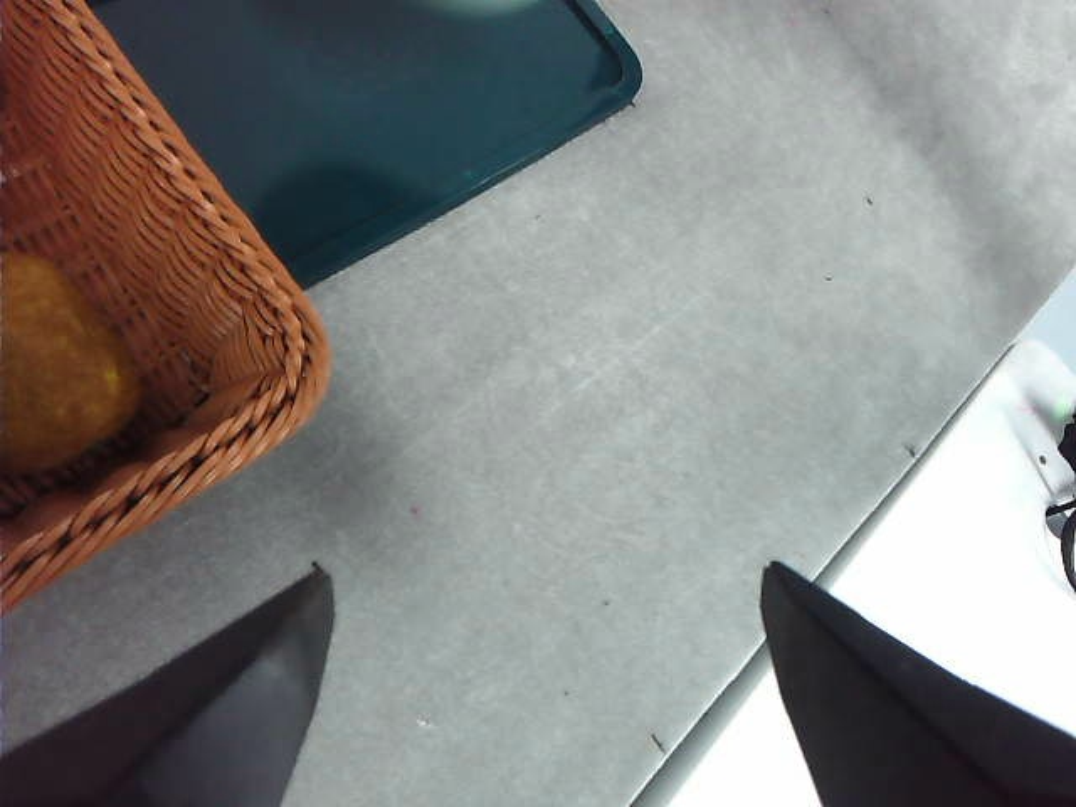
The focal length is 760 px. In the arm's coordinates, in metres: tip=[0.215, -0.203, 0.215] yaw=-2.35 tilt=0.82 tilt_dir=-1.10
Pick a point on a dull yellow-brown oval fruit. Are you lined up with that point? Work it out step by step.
Dull yellow-brown oval fruit: pixel (59, 379)
Going straight down, the gripper lands at: (392, 677)
Error right in the image ≈ -0.115 m
Error up in the image ≈ 0.079 m
Image right, in the arm's axes = (cos(yaw), sin(yaw)) = (cos(-2.35), sin(-2.35)) = (-0.703, -0.711)
Image up, in the arm's axes = (-sin(yaw), cos(yaw)) = (0.711, -0.703)
Move = error right × image right + error up × image up = -0.115 × (-0.703, -0.711) + 0.079 × (0.711, -0.703) = (0.137, 0.026) m
Goal = tip + move = (0.215, -0.203) + (0.137, 0.026) = (0.352, -0.177) m
Length of the move = √(0.137² + 0.026²) = 0.139 m
Lined up (within 0.02 m)? 0.139 ≥ 0.02, so no
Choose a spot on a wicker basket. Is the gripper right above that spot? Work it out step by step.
Wicker basket: pixel (204, 271)
Going straight down, the gripper lands at: (392, 677)
Error right in the image ≈ -0.083 m
Error up in the image ≈ 0.129 m
Image right, in the arm's axes = (cos(yaw), sin(yaw)) = (cos(-2.35), sin(-2.35)) = (-0.703, -0.711)
Image up, in the arm's axes = (-sin(yaw), cos(yaw)) = (0.711, -0.703)
Move = error right × image right + error up × image up = -0.083 × (-0.703, -0.711) + 0.129 × (0.711, -0.703) = (0.150, -0.032) m
Goal = tip + move = (0.215, -0.203) + (0.150, -0.032) = (0.365, -0.235) m
Length of the move = √(0.150² + (-0.032)²) = 0.153 m
Lined up (within 0.02 m)? 0.153 ≥ 0.02, so no
